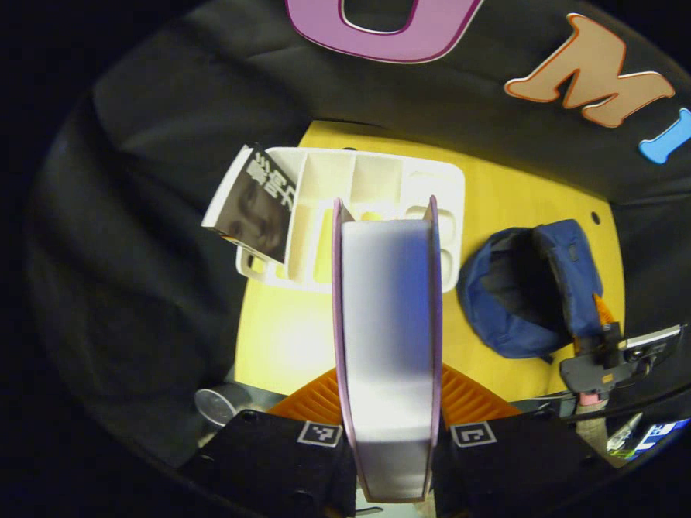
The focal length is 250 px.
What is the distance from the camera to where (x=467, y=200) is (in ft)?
1.800

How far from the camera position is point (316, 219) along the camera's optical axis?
1.747 ft

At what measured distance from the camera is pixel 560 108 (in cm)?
24.4

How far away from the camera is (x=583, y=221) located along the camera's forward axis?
518 millimetres

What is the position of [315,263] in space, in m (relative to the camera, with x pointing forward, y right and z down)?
(0.514, -0.063, 0.011)

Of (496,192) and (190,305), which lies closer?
(496,192)

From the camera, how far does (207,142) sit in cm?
45.1

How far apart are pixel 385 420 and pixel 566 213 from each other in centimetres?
83.5

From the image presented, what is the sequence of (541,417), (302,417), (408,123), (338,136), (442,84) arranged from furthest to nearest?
(338,136) > (408,123) > (442,84) > (302,417) > (541,417)

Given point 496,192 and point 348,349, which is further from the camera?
point 496,192

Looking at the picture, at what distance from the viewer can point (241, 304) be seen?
0.938 m

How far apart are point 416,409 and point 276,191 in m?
0.401

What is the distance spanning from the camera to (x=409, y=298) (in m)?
0.087

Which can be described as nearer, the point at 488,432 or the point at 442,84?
the point at 488,432

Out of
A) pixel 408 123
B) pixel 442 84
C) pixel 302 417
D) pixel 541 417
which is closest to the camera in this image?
pixel 541 417

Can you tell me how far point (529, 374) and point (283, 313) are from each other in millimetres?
593

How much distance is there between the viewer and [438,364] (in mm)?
78

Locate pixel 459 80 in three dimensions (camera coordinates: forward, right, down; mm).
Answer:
(288, 175, -354)

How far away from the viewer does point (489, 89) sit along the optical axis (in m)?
0.283

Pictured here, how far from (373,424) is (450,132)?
0.621 metres

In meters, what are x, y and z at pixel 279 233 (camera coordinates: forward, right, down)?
(0.419, -0.116, -0.049)

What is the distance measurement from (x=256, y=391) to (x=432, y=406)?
4.218 ft

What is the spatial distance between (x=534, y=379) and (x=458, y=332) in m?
0.272
